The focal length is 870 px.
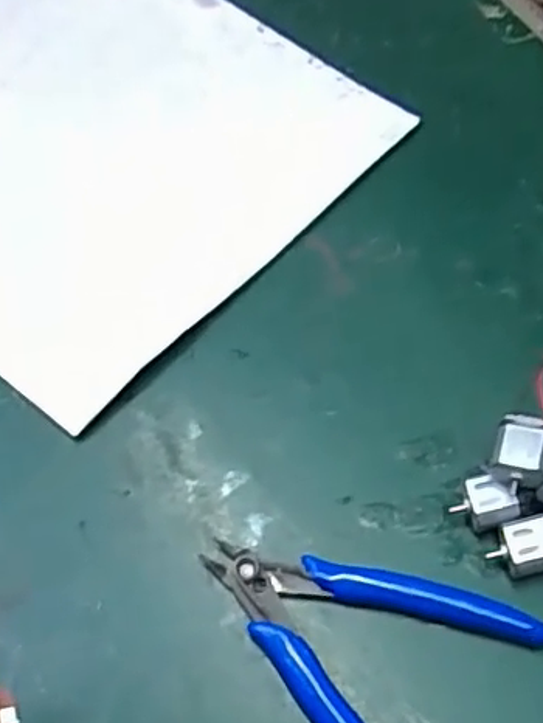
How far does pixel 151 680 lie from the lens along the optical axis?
0.942 feet

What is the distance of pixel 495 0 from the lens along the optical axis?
0.454m

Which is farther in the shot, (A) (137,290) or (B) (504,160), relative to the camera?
(A) (137,290)

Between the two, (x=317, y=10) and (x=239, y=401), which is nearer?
(x=239, y=401)

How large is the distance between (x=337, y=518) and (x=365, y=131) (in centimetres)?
19.3

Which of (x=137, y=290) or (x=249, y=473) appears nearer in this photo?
(x=249, y=473)

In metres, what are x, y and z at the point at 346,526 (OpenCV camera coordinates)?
(0.028, 0.061, 0.312)

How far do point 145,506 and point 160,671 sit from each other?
62mm

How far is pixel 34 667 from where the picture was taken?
0.293 metres

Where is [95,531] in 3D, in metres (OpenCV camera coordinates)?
(-0.064, 0.063, 0.320)

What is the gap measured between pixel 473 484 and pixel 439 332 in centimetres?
7.7

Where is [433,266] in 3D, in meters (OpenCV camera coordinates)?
(0.069, -0.039, 0.373)

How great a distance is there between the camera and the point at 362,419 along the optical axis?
337 millimetres

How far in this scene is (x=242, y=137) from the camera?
44.1 cm

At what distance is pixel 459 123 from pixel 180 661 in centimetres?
26.9

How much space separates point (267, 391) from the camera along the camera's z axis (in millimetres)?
345

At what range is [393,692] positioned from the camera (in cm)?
28.1

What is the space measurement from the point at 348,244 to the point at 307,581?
15.1 centimetres

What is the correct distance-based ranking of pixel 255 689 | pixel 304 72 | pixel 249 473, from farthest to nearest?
pixel 304 72 > pixel 249 473 > pixel 255 689

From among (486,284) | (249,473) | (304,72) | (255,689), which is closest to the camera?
(255,689)

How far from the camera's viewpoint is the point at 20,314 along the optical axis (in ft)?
1.528

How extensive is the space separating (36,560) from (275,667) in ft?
0.316

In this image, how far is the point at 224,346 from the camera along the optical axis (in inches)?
14.02
